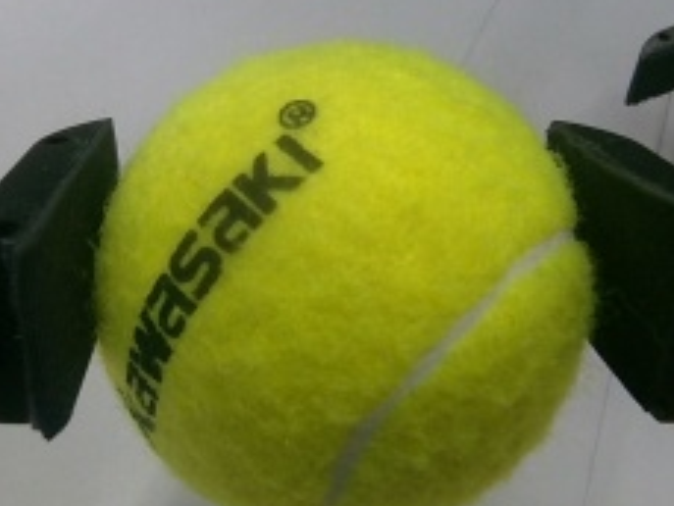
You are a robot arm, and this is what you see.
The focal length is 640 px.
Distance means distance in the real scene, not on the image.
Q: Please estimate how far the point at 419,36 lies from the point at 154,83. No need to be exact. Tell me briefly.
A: 12 centimeters
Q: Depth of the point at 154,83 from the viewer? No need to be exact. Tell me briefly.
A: Roughly 23 centimeters from the viewpoint.
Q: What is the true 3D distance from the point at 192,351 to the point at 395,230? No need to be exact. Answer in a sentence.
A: It's about 3 centimeters.
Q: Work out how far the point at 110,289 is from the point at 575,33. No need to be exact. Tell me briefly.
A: About 30 centimeters.
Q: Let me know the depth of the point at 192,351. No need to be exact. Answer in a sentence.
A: The depth is 8 centimeters.
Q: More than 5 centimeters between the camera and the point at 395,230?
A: Yes.
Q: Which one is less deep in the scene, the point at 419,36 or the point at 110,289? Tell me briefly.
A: Looks like the point at 110,289.
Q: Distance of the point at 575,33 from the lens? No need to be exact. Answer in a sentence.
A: I'd estimate 32 centimeters.
